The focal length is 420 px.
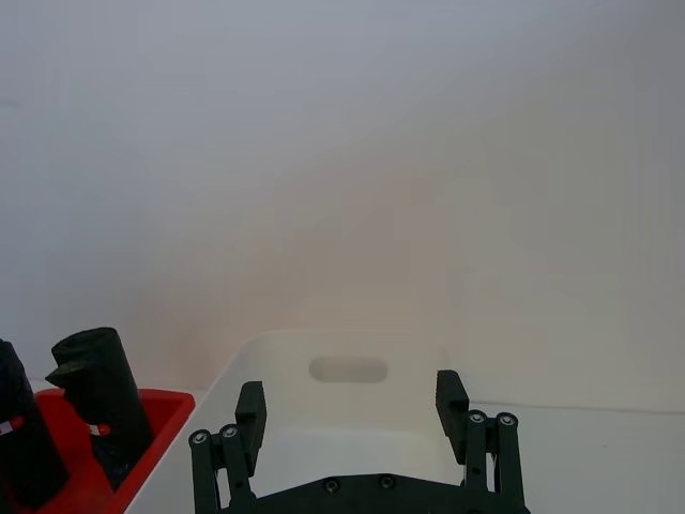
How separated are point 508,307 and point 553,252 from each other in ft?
0.23

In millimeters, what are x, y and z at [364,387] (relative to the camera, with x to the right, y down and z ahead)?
(24, 130, 422)

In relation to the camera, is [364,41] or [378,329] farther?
[378,329]

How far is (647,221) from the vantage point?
371mm

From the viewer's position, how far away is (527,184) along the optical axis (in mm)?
378

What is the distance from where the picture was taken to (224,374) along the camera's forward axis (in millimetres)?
359

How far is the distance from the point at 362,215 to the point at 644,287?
0.27 m

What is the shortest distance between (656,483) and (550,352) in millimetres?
133

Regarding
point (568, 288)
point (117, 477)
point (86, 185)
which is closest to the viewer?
point (117, 477)

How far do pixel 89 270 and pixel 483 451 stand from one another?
0.50 m

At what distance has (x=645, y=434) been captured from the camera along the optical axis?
16.19 inches

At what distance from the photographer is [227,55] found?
0.38 meters

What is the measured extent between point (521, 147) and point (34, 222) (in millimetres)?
527

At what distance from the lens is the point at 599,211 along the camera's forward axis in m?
0.38

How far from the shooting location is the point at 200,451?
0.430ft

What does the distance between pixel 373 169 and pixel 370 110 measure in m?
0.05

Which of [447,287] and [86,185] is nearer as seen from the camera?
[447,287]

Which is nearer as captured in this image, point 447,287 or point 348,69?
point 348,69

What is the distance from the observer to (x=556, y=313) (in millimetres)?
417

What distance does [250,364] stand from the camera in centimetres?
40.7

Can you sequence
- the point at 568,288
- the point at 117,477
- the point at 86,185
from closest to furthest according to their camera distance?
the point at 117,477 → the point at 568,288 → the point at 86,185

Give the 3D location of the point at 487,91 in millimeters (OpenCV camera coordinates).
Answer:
(125, -142, 358)

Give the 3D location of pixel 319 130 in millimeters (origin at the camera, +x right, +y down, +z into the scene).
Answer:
(-20, -119, 393)
